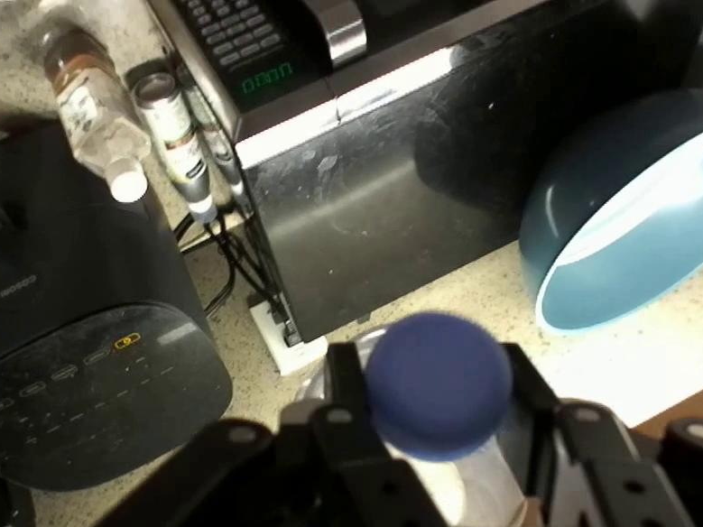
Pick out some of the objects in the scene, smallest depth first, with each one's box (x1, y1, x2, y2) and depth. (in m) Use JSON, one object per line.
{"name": "clear plastic bottle", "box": [42, 25, 151, 202], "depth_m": 0.592}
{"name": "spray can", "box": [133, 72, 217, 223], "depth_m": 0.724}
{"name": "white power strip", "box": [250, 302, 328, 376], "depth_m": 0.844}

